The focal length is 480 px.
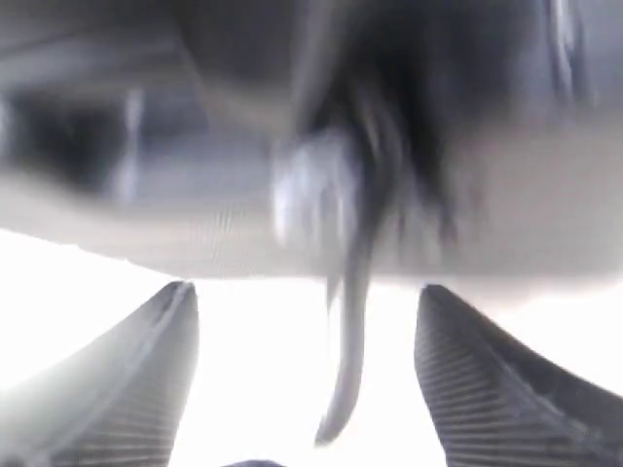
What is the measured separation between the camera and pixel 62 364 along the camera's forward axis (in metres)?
0.08

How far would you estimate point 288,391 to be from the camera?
0.32 metres

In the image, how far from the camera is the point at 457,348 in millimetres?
92

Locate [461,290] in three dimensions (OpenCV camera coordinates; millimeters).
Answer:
(89, 46, 281)

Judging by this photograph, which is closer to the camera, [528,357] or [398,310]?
[528,357]

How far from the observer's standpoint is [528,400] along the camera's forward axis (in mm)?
67

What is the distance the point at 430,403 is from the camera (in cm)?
10.8

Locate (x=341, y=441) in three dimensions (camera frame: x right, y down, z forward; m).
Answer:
(0.019, 0.141, 0.297)

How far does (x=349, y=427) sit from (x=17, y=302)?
1.030 ft

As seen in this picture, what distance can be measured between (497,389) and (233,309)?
28.5 centimetres

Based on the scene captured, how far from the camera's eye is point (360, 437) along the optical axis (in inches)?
11.52

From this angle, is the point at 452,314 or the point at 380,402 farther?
the point at 380,402

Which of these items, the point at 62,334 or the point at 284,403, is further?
the point at 62,334

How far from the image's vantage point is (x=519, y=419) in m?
0.07

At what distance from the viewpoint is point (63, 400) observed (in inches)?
2.56

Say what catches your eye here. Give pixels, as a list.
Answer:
- cord strand (346, 370)

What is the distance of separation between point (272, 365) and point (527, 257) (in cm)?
17.5

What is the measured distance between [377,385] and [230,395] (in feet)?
0.34
